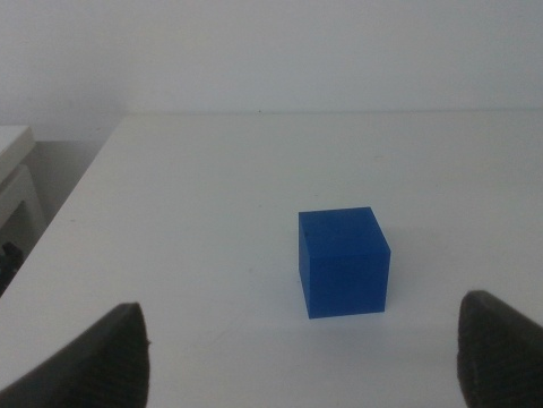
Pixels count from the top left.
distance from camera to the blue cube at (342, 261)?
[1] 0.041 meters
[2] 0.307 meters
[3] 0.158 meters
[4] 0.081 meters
2
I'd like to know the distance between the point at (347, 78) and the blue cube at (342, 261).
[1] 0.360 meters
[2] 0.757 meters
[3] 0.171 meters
1
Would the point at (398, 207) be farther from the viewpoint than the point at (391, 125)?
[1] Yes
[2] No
2
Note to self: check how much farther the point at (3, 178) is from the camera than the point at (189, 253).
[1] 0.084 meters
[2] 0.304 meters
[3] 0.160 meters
3
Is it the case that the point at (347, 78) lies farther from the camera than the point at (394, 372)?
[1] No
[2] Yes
2
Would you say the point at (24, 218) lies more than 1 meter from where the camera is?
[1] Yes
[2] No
2
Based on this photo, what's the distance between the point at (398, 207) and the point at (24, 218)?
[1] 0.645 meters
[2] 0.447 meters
2
